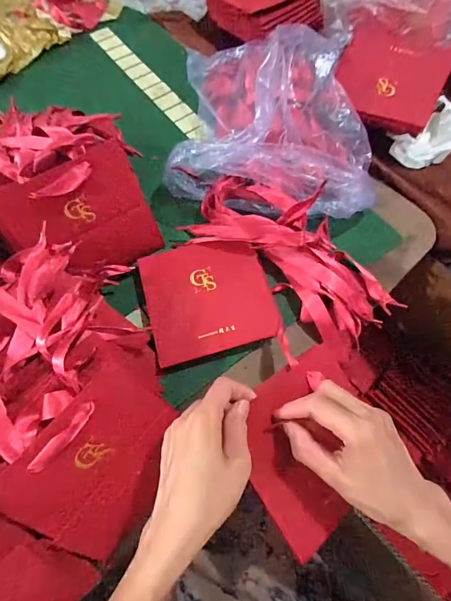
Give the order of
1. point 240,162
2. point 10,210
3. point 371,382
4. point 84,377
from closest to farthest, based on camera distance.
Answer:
1. point 84,377
2. point 10,210
3. point 240,162
4. point 371,382

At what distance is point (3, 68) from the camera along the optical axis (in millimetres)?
575

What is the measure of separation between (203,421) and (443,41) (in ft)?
2.244

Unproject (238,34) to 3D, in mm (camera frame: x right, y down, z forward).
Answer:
(23, -477, 636)

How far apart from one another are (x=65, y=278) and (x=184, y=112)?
13.55 inches

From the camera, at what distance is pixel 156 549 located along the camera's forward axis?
0.788 feet

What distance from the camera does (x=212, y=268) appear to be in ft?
1.385

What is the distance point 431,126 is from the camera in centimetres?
50.8

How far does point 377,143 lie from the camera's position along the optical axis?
0.540 meters

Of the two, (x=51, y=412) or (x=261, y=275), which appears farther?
(x=261, y=275)

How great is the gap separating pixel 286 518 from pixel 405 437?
0.418m

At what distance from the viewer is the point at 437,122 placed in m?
0.504

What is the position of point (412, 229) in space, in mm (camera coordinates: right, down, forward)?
(248, -95, 470)

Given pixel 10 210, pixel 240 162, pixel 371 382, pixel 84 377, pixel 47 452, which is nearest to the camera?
pixel 47 452

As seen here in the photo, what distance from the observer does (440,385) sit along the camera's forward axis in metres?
0.644

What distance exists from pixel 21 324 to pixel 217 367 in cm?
20.3

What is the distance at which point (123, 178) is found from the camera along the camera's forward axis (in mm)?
409

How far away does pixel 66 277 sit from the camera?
0.376 m

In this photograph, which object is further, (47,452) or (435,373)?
(435,373)

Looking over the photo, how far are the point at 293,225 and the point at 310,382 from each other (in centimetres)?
19.7

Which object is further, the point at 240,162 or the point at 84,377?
the point at 240,162

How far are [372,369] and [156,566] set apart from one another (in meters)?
0.519

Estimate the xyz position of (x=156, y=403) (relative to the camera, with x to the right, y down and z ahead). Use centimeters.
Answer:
(-7.3, 10.9, 37.7)
